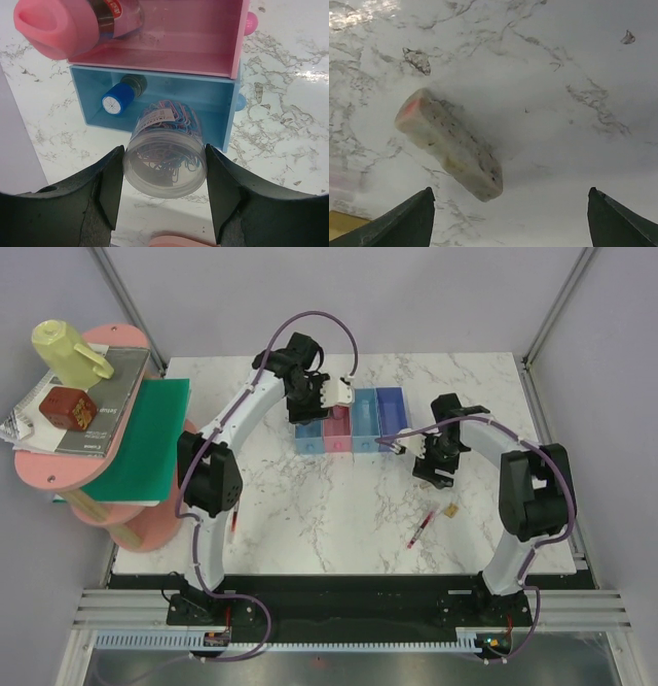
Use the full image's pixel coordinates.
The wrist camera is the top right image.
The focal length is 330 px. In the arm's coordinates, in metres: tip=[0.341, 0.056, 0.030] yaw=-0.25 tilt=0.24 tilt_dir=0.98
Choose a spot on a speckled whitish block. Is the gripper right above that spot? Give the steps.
Speckled whitish block: at (452, 146)
Spot straight below the gripper: (506, 171)
Gap right in the image ≈ -0.022 m
Gap up in the image ≈ 0.029 m
Image right, in the arm's axes = (cos(yaw), sin(yaw)) = (cos(-0.25), sin(-0.25)) = (0.969, -0.247)
Image up, in the arm's axes = (-sin(yaw), cos(yaw)) = (0.247, 0.969)
Move = gap right × image right + gap up × image up = -0.022 × (0.969, -0.247) + 0.029 × (0.247, 0.969) = (-0.014, 0.034) m
Goal = tip + move = (0.341, 0.056) + (-0.014, 0.034) = (0.327, 0.090) m
Length of the move = √((-0.014)² + 0.034²) = 0.037 m
Lined up (within 0.02 m)? 0.037 ≥ 0.02, so no
